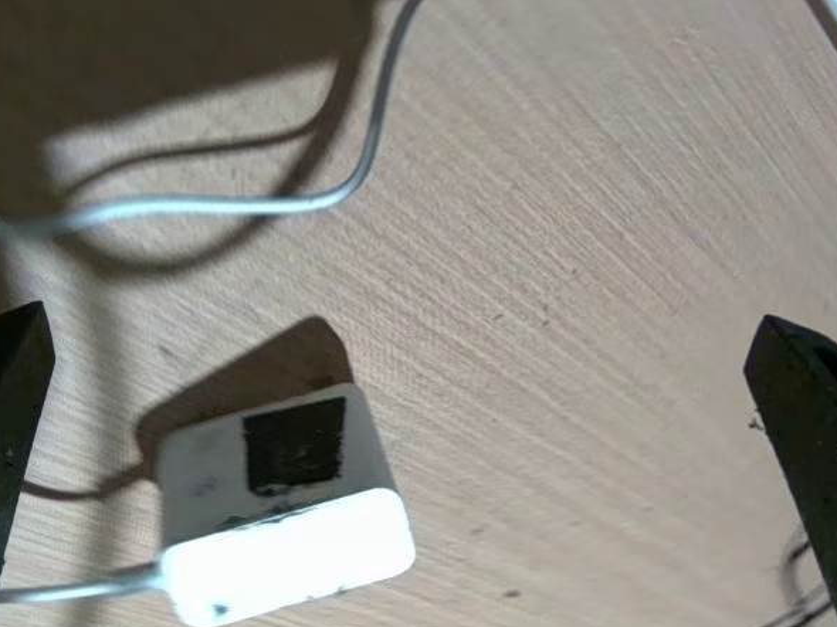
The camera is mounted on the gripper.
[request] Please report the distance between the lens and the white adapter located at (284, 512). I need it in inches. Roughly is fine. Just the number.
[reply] 8
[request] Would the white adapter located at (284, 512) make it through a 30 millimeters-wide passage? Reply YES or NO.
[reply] NO
